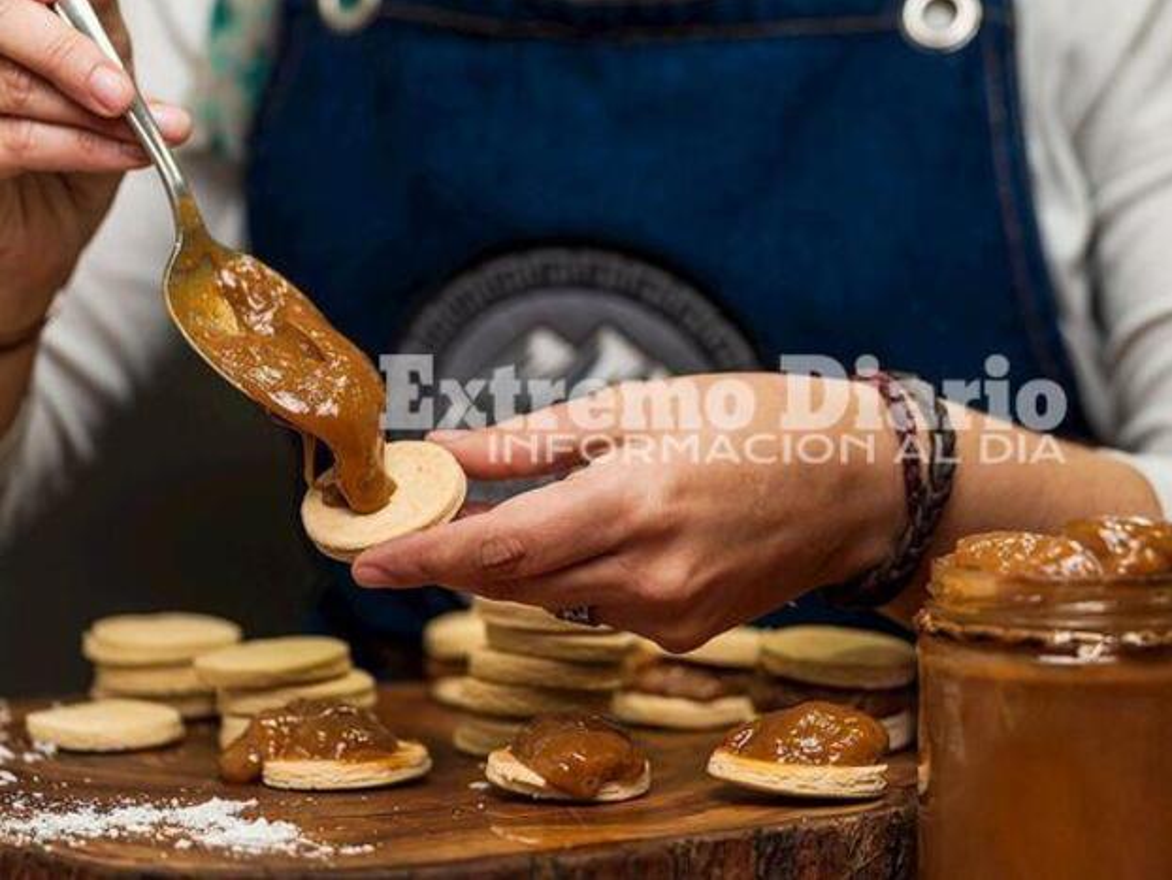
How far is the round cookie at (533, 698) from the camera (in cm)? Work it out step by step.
Opposite edges: (433, 691), (606, 710)
True size ≈ 5.8 cm
Size in pixels = √((606 − 433)² + (710 − 691)²) = 174 px
Focal length ≈ 3250 px
Distance from the camera = focal length × true size / size in pixels = 3250 × 5.8 / 174 = 108.3 cm
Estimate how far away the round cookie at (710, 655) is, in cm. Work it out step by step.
Opposite edges: (640, 646), (762, 646)
True size ≈ 4.2 cm
Size in pixels = 762 − 640 = 122 px
Distance from the camera = focal length × true size / size in pixels = 3250 × 4.2 / 122 = 111.9 cm
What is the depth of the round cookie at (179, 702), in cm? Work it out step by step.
Opposite edges: (91, 697), (214, 699)
True size ≈ 4.3 cm
Size in pixels = √((214 − 91)² + (699 − 697)²) = 123 px
Distance from the camera = focal length × true size / size in pixels = 3250 × 4.3 / 123 = 113.6 cm
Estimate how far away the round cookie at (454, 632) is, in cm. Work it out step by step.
Opposite edges: (424, 635), (485, 635)
True size ≈ 2.2 cm
Size in pixels = 485 − 424 = 61 px
Distance from the camera = focal length × true size / size in pixels = 3250 × 2.2 / 61 = 117.2 cm
